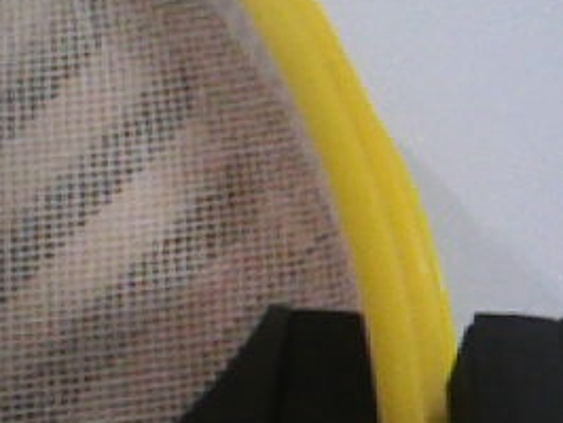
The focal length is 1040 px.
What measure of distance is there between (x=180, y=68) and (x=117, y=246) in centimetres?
2.6

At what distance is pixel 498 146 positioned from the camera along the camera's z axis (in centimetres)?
24.2

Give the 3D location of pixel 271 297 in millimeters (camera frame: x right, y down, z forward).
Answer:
(-1, 12, 145)

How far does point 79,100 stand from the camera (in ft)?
0.502

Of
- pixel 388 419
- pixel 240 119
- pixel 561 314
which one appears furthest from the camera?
pixel 561 314

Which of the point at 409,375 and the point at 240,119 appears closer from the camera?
the point at 409,375

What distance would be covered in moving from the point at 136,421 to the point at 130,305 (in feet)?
0.052

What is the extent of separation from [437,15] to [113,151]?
119mm

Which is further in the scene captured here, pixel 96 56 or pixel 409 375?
pixel 96 56

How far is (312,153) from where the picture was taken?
0.111 metres

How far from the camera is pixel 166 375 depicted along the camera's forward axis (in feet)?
0.486

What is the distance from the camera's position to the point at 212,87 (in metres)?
0.148

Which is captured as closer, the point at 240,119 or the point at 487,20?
the point at 240,119

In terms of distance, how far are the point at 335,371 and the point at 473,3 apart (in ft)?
0.533

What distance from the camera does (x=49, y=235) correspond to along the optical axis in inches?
6.01

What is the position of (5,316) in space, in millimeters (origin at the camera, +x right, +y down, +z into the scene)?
(-38, 14, 154)

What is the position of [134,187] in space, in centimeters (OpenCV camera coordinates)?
(-2.0, -0.4, 15.0)

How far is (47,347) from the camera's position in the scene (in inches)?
5.98

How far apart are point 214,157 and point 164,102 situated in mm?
11

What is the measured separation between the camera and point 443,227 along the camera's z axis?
9.42 inches

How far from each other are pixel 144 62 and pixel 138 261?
2.8 centimetres

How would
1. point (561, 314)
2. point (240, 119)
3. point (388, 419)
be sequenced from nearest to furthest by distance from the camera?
1. point (388, 419)
2. point (240, 119)
3. point (561, 314)

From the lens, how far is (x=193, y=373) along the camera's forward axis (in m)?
0.147
